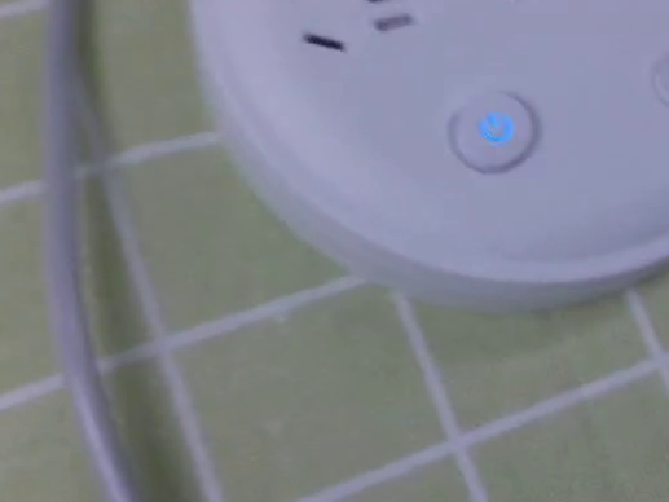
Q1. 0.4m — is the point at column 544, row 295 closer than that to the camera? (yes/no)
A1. Yes.

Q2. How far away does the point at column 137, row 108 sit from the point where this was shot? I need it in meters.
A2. Around 0.25m.

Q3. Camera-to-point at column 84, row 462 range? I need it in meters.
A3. Around 0.23m.

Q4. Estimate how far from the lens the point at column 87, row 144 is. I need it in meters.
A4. Around 0.25m.

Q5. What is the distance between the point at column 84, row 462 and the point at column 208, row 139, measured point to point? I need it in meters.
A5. Around 0.07m.

